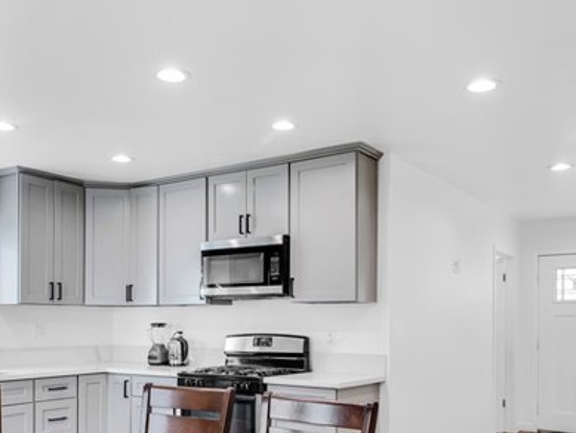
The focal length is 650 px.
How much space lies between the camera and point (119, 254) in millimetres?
5354

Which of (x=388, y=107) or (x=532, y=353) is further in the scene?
(x=532, y=353)

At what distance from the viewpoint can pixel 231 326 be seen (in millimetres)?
5094

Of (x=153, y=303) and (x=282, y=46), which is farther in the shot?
(x=153, y=303)

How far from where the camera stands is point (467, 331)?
578 cm

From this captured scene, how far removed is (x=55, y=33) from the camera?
2.68 metres

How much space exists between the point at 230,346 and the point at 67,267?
1461mm

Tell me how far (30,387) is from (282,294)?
73.6 inches

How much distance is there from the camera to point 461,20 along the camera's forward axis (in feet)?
8.49

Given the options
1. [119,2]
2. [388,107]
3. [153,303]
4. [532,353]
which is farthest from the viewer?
[532,353]

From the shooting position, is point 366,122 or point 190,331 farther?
point 190,331

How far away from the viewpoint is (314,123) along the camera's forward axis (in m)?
3.87

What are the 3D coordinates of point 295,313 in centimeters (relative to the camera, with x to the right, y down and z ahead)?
(5, 75, 483)

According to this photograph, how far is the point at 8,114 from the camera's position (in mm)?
3681

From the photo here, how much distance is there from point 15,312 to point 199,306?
144 cm

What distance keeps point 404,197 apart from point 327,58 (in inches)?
79.0

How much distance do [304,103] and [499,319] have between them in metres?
4.39

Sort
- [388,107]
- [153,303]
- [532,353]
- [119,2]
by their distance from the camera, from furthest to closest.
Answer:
[532,353] → [153,303] → [388,107] → [119,2]

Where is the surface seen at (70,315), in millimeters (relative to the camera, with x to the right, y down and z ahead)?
(-1861, 860, 5435)

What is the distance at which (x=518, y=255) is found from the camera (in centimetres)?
738

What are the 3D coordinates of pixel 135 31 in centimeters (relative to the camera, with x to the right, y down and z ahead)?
(-60, -69, 267)

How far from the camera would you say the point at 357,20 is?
2.59 metres

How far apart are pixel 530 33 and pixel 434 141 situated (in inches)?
61.6
